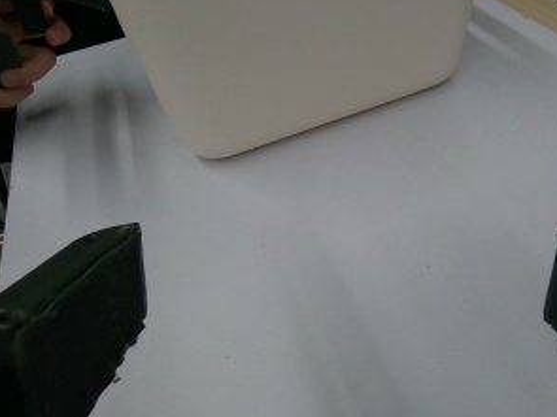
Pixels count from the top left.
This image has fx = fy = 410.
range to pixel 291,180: 30.0 centimeters
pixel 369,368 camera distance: 20.6 centimeters
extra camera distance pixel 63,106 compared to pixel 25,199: 8.1 centimeters
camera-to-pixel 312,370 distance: 21.1 centimeters
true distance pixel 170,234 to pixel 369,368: 15.8 centimeters
